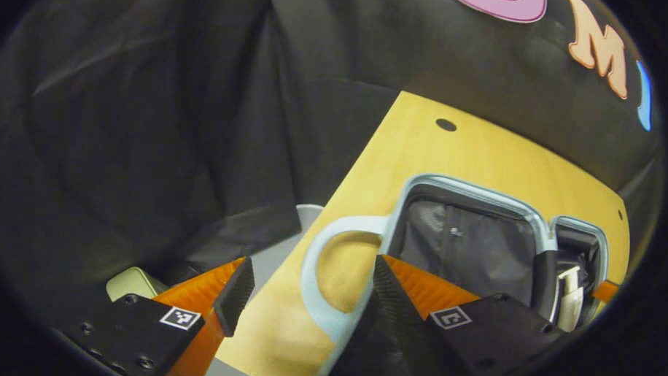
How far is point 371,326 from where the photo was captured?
0.161m

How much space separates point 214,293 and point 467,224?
0.275 m

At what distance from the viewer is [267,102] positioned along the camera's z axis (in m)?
0.597

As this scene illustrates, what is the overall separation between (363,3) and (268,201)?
808 millimetres

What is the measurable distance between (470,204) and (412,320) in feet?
0.763

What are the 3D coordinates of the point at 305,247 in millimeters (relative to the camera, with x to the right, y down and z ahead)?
(-30, 76, 254)

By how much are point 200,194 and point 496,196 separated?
0.699 meters

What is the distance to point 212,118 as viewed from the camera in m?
0.512

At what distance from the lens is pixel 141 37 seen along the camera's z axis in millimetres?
221

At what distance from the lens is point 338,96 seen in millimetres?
643

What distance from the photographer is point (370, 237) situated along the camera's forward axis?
268 mm

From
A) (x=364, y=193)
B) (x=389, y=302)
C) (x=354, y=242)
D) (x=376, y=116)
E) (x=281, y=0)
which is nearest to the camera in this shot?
(x=389, y=302)

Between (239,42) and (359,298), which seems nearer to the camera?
(359,298)

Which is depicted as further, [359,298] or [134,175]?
[134,175]

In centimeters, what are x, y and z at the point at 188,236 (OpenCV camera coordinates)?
(-48.1, 19.8, 66.0)

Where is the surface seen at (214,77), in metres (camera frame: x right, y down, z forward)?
(-0.282, -0.292, 0.441)

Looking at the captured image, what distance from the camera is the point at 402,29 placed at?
420 millimetres

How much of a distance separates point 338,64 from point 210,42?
0.348m

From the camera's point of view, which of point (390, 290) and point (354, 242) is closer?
point (390, 290)

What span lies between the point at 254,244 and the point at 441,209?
80.2cm

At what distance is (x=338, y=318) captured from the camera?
0.188m

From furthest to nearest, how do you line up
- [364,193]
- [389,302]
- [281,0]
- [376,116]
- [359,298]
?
[376,116], [281,0], [364,193], [359,298], [389,302]

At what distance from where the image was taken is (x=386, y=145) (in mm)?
412
